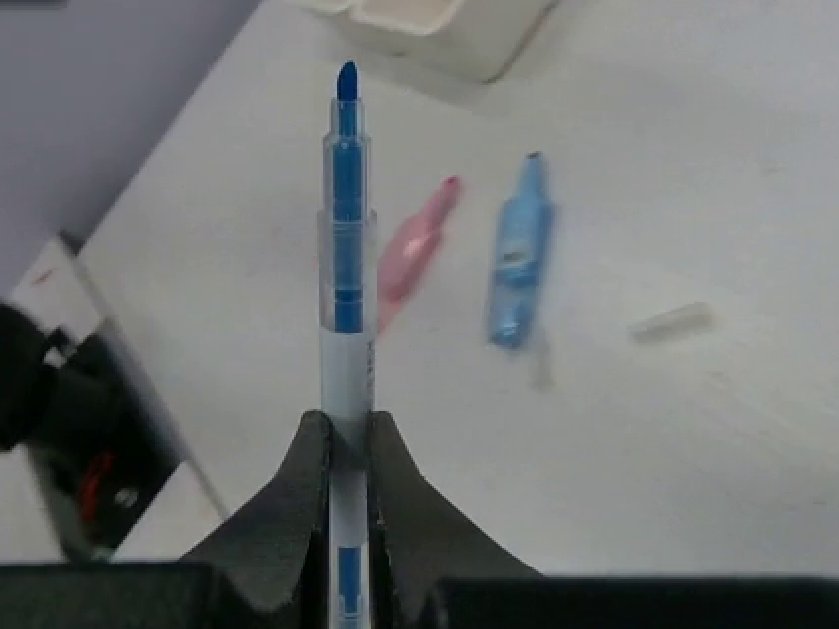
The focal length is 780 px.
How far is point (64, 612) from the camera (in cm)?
3.3
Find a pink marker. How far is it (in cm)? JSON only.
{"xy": [409, 252], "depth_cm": 44.3}
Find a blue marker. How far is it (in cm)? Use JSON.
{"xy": [528, 217], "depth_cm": 39.4}
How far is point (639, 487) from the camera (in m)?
0.31
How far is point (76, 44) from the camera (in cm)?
71.6
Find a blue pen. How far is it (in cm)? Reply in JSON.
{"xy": [348, 221], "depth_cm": 12.8}
